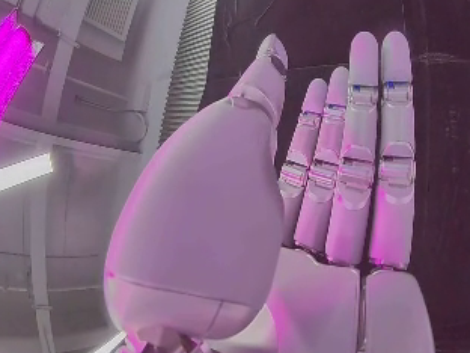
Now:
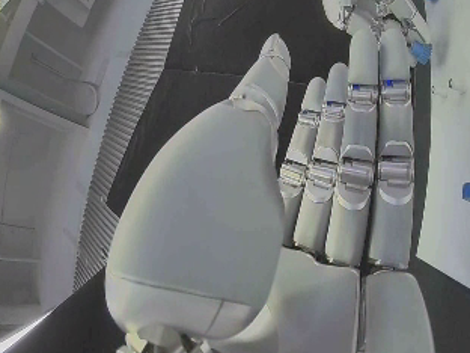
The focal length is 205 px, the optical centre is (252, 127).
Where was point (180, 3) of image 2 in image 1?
[211, 13]
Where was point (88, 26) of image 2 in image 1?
[125, 58]
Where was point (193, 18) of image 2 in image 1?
[229, 23]
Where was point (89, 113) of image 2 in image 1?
[140, 139]
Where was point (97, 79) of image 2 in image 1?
[142, 105]
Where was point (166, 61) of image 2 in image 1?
[208, 72]
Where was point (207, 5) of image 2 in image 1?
[240, 6]
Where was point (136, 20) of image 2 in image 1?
[171, 40]
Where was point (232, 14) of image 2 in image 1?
[269, 8]
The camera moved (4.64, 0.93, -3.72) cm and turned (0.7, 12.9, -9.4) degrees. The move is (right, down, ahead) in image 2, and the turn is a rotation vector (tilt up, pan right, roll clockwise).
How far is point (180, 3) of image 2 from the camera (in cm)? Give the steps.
Same point in image 1: (211, 13)
Lens distortion: too large to triangulate
Depth by eye ≈ 134.1 cm
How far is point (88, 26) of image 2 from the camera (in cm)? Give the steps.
Same point in image 1: (125, 58)
Lens distortion: too large to triangulate
Depth by eye ≈ 161.0 cm
